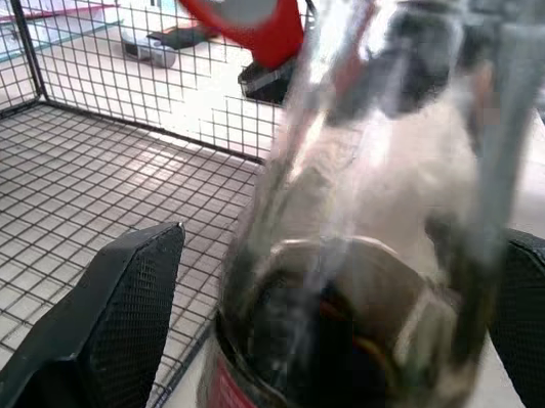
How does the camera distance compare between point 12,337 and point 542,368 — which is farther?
point 12,337

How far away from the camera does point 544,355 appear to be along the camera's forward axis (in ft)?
0.218

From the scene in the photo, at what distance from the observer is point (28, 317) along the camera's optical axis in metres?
0.193

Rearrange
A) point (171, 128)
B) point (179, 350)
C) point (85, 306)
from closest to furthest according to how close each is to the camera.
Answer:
point (85, 306) → point (179, 350) → point (171, 128)

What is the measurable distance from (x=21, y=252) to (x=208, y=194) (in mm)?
115

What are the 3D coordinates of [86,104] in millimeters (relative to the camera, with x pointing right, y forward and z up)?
(-169, 371, 91)

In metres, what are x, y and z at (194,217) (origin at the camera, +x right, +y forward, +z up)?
(-0.050, 0.261, -0.009)

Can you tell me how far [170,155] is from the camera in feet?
1.043

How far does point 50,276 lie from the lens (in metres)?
0.214

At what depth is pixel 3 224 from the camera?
0.798 feet

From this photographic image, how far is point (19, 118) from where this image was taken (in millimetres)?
351

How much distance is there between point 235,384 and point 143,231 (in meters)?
0.037

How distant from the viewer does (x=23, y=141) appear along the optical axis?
321 mm

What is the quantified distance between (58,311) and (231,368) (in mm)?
30

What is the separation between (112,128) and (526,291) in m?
0.338

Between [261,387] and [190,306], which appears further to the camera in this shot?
[190,306]

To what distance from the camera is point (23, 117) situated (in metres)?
0.353

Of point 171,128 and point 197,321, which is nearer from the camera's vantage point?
point 197,321

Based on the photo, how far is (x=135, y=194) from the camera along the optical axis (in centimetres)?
27.5

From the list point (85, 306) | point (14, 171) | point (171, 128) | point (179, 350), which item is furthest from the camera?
point (171, 128)

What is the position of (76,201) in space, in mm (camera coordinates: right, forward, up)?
(-127, 265, 1)

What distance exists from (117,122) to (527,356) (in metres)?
0.351

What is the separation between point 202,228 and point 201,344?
0.085m
